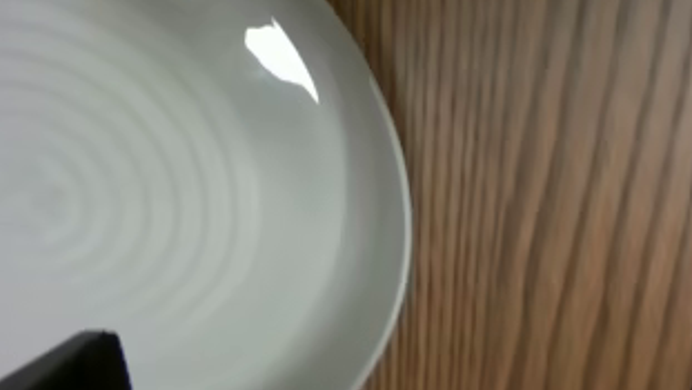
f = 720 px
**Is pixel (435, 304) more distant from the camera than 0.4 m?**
No.

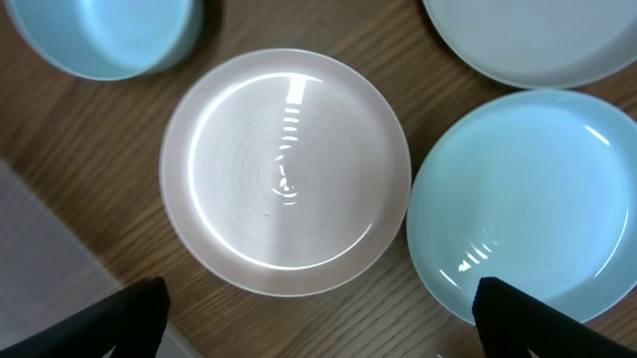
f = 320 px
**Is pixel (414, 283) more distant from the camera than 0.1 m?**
Yes.

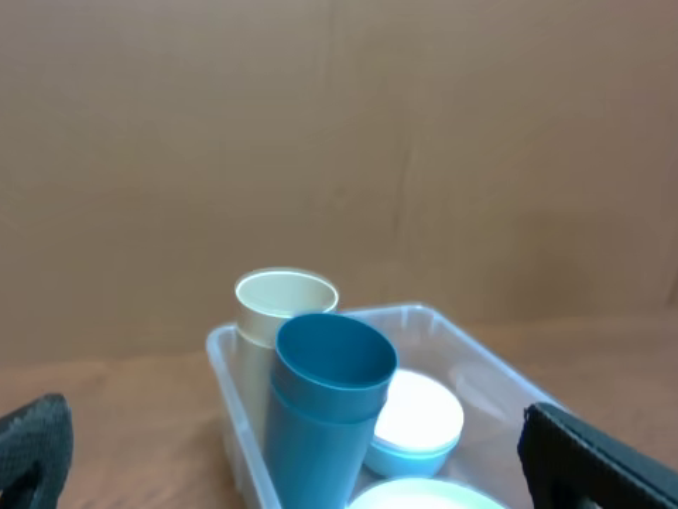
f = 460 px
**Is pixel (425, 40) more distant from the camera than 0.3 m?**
Yes.

